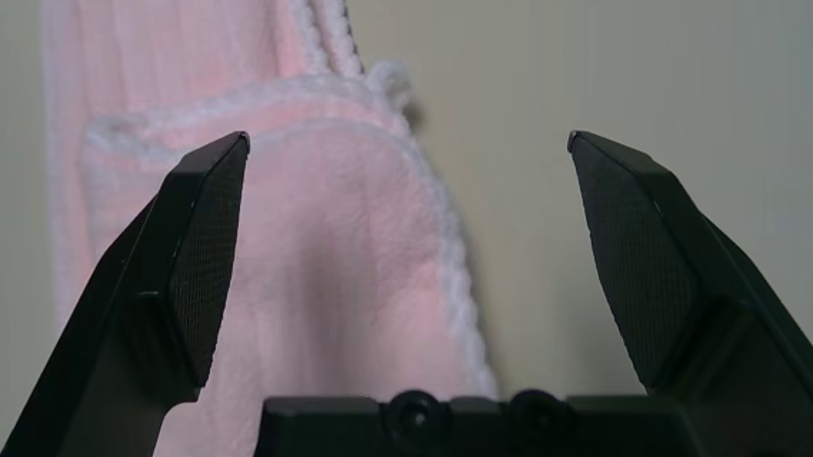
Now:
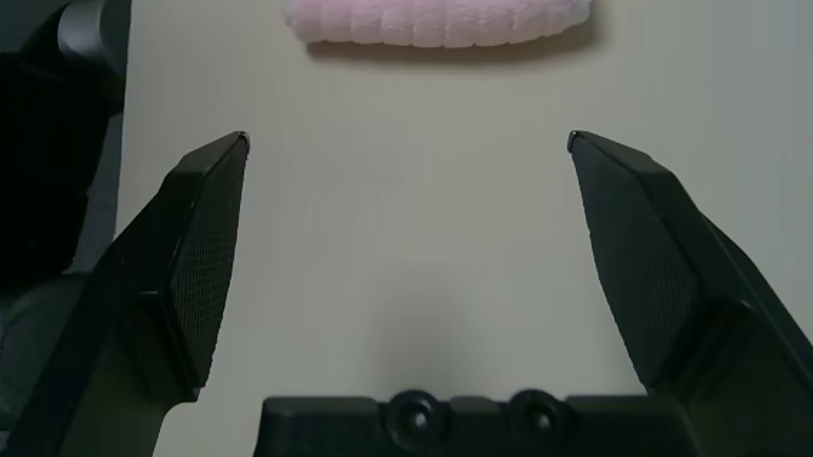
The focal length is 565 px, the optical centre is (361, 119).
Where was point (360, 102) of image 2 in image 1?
hidden
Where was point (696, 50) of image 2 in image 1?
[490, 186]
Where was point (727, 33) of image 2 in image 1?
[518, 167]
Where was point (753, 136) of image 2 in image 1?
[540, 278]
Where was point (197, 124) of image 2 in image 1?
out of view
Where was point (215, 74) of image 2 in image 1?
out of view
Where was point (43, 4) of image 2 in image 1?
out of view
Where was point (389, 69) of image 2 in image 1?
hidden
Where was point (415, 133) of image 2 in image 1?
hidden
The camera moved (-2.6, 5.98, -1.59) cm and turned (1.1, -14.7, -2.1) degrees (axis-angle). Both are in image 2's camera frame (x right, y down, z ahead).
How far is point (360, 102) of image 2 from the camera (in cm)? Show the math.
Same point in image 1: hidden, so can't triangulate
Depth ~ 24.1 cm
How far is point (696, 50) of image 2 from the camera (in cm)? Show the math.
Same point in image 1: (490, 186)
Lens distortion: small
With the camera's turn undone = (490, 186) rotated by (-1.1, 14.7, 2.1) degrees = (653, 212)
Shift in y = 212 - 50 = 162 px
Pixels from centre = 212 - 119 = 93 px
Depth = (focal length * move down - pixels from centre * move ahead) / shift = (565 * 5.98 - 93 * (-1.59)) / 162 = (3378.7 - (-147.87)) / 162 = 3526.57 / 162 = 21.8 cm
